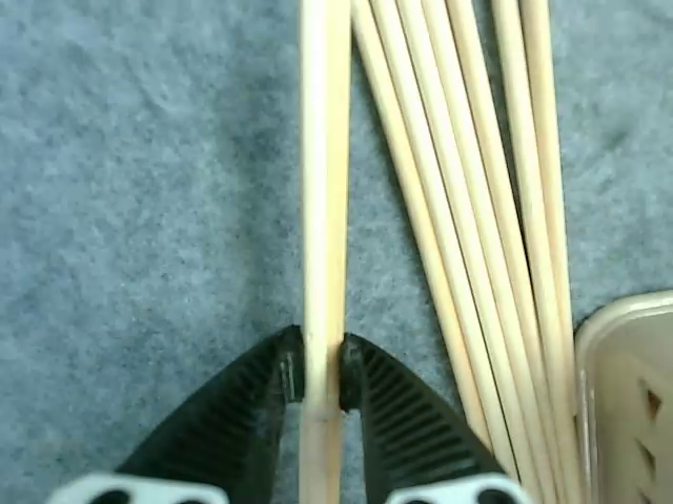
Q1. Give me the range from the camera to point (446, 72). Measure in millimetres. Reply in plain English.
A1. Around 121 mm.

Q2. What's the distance from my viewpoint to point (390, 387) in millimetres? Reply in plain English.
A2. I'd say 103 mm.

Q3. Camera-wise, point (241, 378) or point (654, 311), which is closer? Reply in plain English.
A3. Point (241, 378).

Q4. How far from the camera would you say point (25, 264) is in millimetres? Reply in plain English.
A4. Maybe 135 mm.

Q5. Camera distance of point (355, 222) in millimetres? Reply in plain English.
A5. 136 mm or so.

Q6. Can you tell how far point (269, 67) is from the camera in millimetres? Reply in plain English.
A6. Estimated at 123 mm.

Q7. Judging from the image, how far is point (654, 311) from point (390, 387) in millimetres? Reply in plain English.
A7. I get 89 mm.

